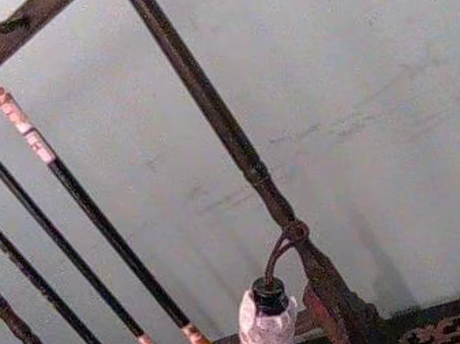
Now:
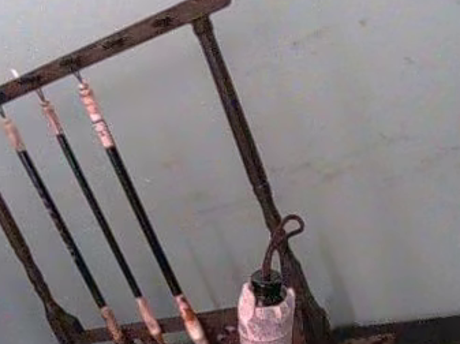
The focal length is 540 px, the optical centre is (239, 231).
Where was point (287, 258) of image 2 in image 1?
[309, 255]
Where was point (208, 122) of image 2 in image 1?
[182, 101]
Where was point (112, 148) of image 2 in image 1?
[55, 161]
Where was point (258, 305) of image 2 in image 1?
moved
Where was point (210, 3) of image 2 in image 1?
out of view
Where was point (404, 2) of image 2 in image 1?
out of view
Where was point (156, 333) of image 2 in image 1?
out of view
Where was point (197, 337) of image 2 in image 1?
out of view
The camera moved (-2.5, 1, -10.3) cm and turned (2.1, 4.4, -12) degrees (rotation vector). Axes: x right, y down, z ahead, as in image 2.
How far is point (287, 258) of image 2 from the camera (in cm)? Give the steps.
Match in image 1: (309, 255)
Lens distortion: small
With the camera's turn undone = (309, 255) rotated by (-2.1, -4.4, 12) degrees = (259, 284)
Parallax in x = 259 - 287 = -28 px
Pixels from centre = 259 - 239 = 20 px
Depth = (focal length × move right - pixels from centre × move ahead) / parallax = (540 × (-2.5) - 20 × (-10.3)) / (-28) = (-1350 - (-206)) / (-28) = -1144 / (-28) = 40.9 cm
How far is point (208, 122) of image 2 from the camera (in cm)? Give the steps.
Match in image 1: (182, 101)
Lens distortion: small
With the camera's turn undone = (182, 101) rotated by (-2.1, -4.4, 12) degrees = (167, 107)
Parallax in x = 167 - 208 = -41 px
Pixels from centre = 167 - 239 = -72 px
Depth = (focal length × move right - pixels from centre × move ahead) / parallax = (540 × (-2.5) - (-72) × (-10.3)) / (-41) = (-1350 - 741.6) / (-41) = -2091.6 / (-41) = 51.0 cm
